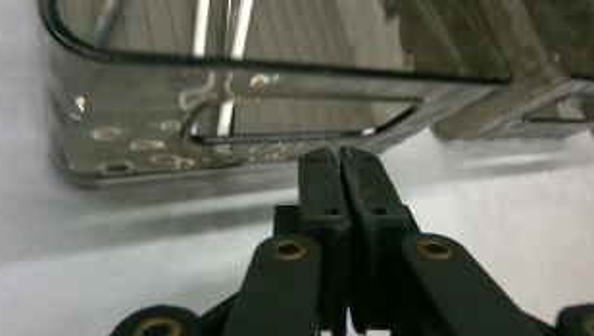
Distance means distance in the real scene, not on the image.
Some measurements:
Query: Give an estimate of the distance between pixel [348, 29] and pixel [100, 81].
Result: Approximately 171 millimeters
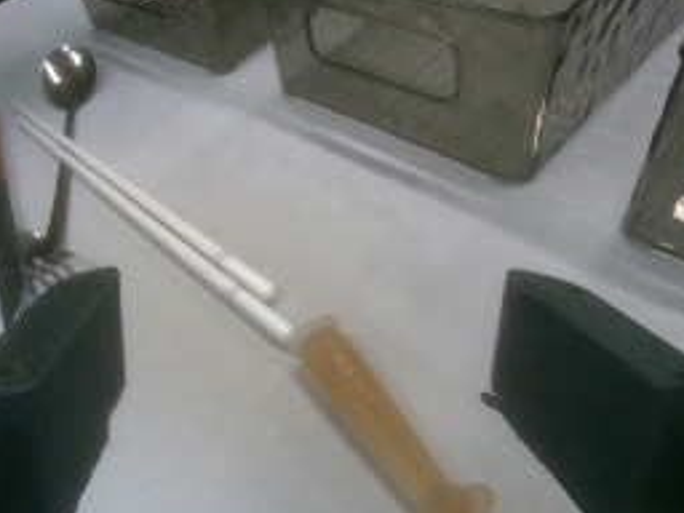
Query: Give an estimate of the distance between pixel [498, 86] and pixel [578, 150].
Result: Approximately 64 millimeters
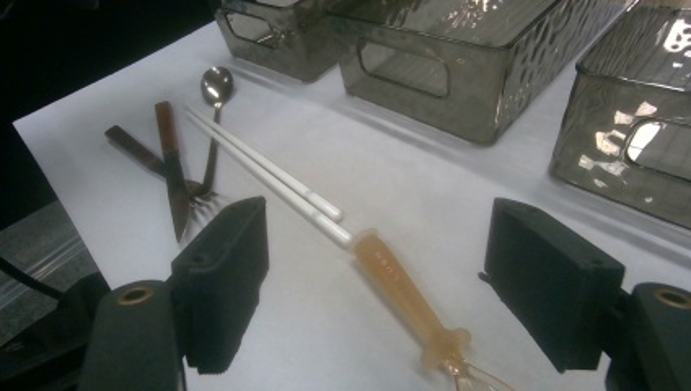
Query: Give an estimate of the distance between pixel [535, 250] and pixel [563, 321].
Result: Approximately 16 millimeters
